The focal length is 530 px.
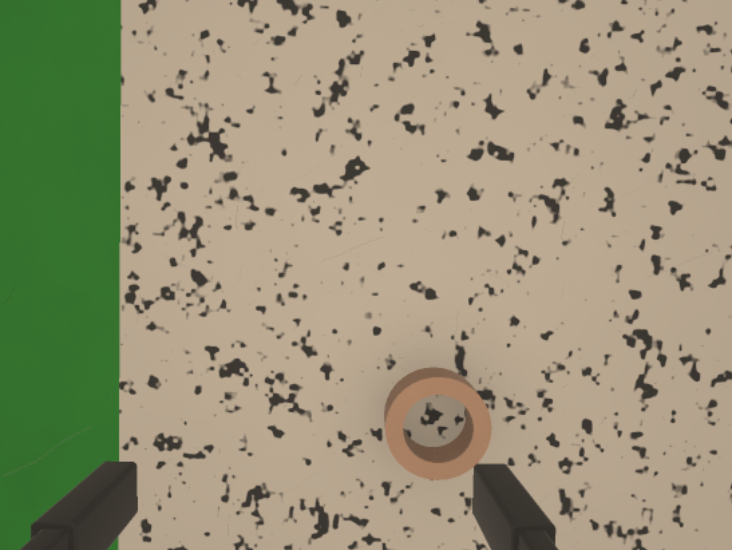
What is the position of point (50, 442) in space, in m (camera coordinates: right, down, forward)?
(-0.159, 0.084, 0.262)

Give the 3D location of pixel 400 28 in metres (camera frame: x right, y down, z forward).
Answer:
(0.016, -0.113, 0.249)

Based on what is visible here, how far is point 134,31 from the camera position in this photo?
9.79 inches

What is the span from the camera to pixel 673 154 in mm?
252

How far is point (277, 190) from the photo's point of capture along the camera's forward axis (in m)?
0.253

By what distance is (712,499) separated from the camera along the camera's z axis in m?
0.262

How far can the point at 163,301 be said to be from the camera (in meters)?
0.257

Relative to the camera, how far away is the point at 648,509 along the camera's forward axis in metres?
0.263

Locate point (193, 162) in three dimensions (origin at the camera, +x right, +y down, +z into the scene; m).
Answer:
(-0.082, -0.053, 0.252)

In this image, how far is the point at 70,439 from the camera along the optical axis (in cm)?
26.2

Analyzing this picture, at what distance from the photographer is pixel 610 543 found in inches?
10.39

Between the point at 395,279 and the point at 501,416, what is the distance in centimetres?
8.5

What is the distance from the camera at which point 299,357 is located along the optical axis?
0.258 metres

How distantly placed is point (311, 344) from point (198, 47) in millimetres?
148

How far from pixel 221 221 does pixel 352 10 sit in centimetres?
11.4

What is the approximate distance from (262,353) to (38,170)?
0.139 meters
